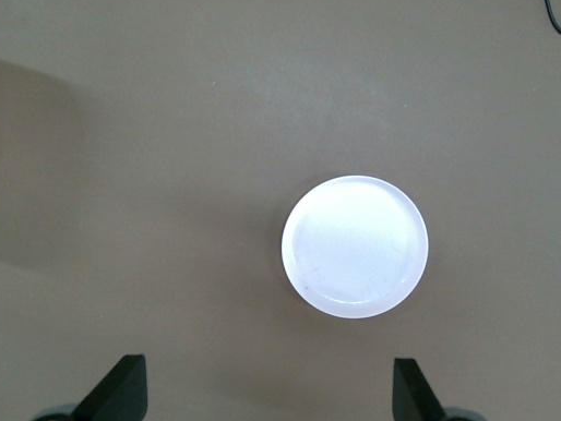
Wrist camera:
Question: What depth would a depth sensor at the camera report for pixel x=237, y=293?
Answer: 56.8cm

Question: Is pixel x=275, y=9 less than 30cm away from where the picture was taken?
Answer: no

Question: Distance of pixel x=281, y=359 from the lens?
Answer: 57.5cm

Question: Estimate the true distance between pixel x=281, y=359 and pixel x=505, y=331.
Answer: 30.5cm

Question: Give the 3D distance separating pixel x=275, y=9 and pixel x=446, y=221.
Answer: 34.2cm

